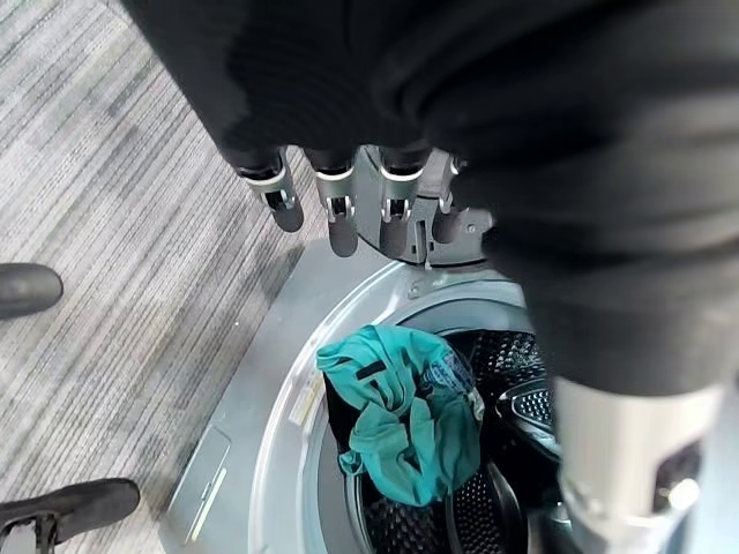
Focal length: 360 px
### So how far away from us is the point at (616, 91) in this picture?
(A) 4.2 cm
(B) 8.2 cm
A

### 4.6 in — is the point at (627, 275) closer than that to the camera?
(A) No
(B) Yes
B

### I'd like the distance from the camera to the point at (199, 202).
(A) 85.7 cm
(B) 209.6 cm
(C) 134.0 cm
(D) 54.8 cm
D

